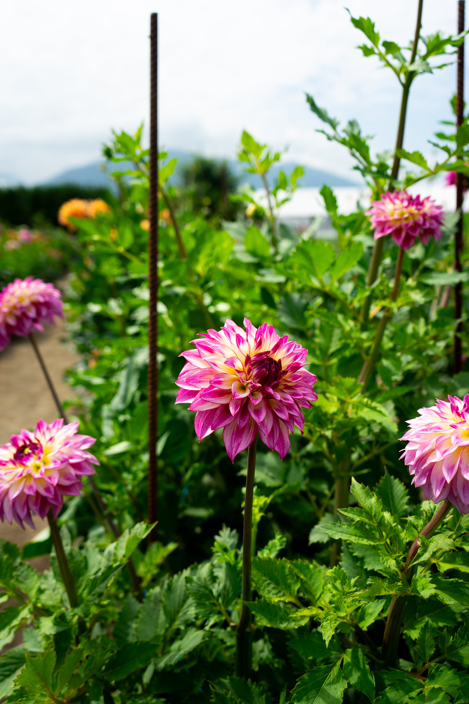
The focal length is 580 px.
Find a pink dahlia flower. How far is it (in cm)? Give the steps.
Location: (246, 386)
Edge pixels: (181, 355), (302, 412)
Size in the image = √((302 − 181)² + (412 − 355)²) = 134 px
Real size ≈ 12.0 cm
Depth = focal length × real size ÷ size in the image = 580 × 12.0 ÷ 134 = 51.9 cm
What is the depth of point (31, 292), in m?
0.990
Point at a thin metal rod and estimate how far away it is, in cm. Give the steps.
Location: (152, 274)
Edge pixels: (152, 540), (156, 12)
Size in the image = √((156 − 152)² + (540 − 12)²) = 528 px
Real size ≈ 79.5 cm
Depth = focal length × real size ÷ size in the image = 580 × 79.5 ÷ 528 = 87.3 cm
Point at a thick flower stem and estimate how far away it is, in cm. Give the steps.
Location: (247, 572)
Edge pixels: (240, 676), (255, 437)
Size in the image = √((255 − 240)² + (676 − 437)²) = 239 px
Real size ≈ 26.3 cm
Depth = focal length × real size ÷ size in the image = 580 × 26.3 ÷ 239 = 63.8 cm
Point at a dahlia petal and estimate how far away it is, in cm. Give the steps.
Location: (238, 437)
Edge pixels: (226, 451), (253, 420)
Size in the image = √((253 − 226)² + (451 − 420)²) = 41 px
Real size ≈ 3.6 cm
Depth = focal length × real size ÷ size in the image = 580 × 3.6 ÷ 41 = 50.9 cm
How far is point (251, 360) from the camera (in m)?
0.513
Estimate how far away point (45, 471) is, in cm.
66.1
